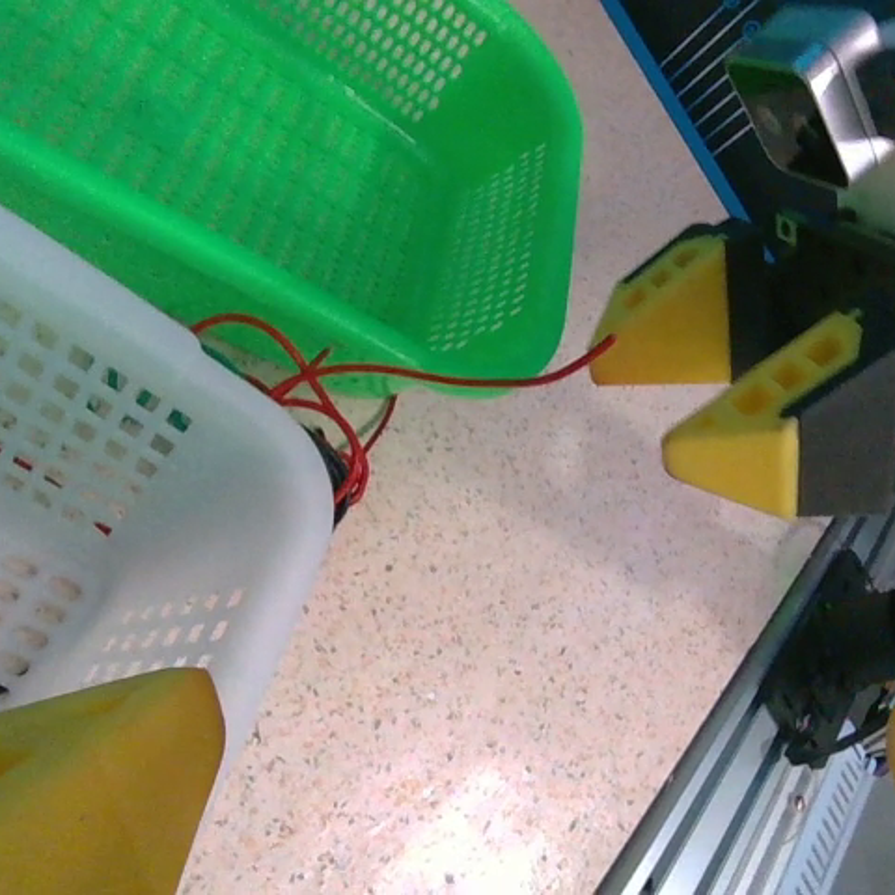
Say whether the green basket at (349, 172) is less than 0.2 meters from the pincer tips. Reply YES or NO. NO
